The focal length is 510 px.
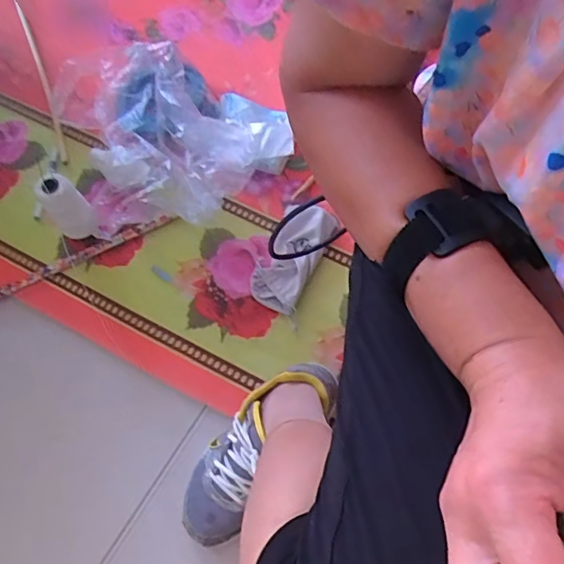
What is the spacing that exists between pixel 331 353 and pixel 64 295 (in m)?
0.387

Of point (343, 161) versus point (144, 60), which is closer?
point (343, 161)

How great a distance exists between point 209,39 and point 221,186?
1.158 feet

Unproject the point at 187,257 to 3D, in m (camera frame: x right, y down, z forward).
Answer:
(-0.138, -0.036, 0.752)

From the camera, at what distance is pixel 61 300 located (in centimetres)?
73.1

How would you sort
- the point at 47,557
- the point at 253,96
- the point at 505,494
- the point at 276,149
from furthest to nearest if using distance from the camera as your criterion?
the point at 253,96
the point at 276,149
the point at 47,557
the point at 505,494

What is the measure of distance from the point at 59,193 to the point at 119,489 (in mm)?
384

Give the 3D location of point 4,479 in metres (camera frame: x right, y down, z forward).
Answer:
(-0.338, 0.240, 0.627)

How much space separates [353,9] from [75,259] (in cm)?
62.0

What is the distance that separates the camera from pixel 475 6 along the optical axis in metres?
0.211

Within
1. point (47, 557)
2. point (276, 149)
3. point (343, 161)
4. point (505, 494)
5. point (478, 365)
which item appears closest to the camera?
point (505, 494)

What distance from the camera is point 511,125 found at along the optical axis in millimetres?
231

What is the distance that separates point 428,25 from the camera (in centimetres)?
24.8

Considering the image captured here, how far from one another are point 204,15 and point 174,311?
536 mm

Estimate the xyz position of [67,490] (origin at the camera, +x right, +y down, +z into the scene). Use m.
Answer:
(-0.262, 0.254, 0.627)

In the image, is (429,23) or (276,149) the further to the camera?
(276,149)

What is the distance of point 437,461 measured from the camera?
0.261 m

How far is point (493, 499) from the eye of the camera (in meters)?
0.186

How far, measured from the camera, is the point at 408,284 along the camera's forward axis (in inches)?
10.75

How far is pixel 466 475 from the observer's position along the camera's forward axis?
0.201m

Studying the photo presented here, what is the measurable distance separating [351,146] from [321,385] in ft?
1.168

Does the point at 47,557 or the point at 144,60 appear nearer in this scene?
the point at 47,557

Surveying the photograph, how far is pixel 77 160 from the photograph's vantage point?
0.796m
